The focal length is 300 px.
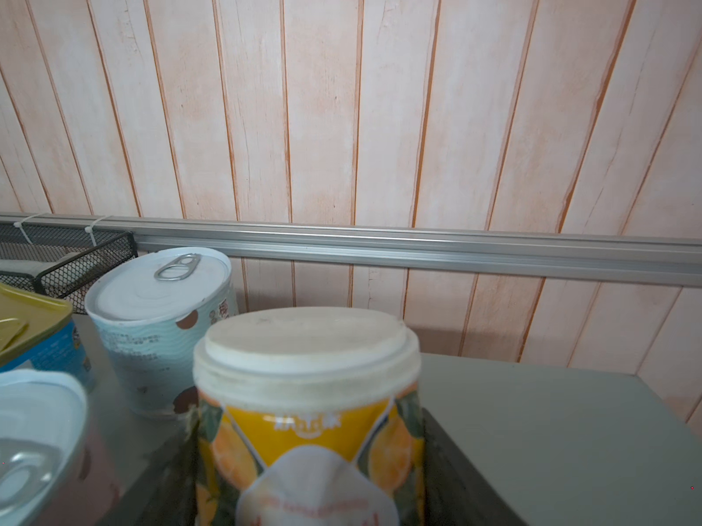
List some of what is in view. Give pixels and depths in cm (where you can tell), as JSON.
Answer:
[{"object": "counter", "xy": [543, 433], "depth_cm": 16.4}, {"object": "white-lidded orange can", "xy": [308, 364]}]

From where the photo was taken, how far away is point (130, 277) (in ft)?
0.50

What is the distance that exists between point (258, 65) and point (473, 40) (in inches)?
7.76

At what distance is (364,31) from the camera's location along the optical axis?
10.60 inches

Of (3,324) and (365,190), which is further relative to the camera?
(365,190)

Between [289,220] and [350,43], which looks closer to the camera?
[350,43]

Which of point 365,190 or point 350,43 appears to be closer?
point 350,43

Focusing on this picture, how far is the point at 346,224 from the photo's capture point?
34.1 cm

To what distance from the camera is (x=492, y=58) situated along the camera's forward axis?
0.27m

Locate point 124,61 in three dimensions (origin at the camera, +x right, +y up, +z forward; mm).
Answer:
(-243, 204, 278)

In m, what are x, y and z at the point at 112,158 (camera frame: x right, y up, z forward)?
(-0.294, 0.121, 0.318)

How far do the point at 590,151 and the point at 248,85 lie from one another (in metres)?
0.33

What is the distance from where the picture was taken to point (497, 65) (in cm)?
27.6

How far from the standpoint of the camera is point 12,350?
113 mm

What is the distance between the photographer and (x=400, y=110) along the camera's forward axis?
11.54 inches

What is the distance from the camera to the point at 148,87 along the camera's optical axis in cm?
28.8

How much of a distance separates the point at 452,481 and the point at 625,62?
341 mm

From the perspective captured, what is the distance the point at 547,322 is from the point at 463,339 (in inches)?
3.46
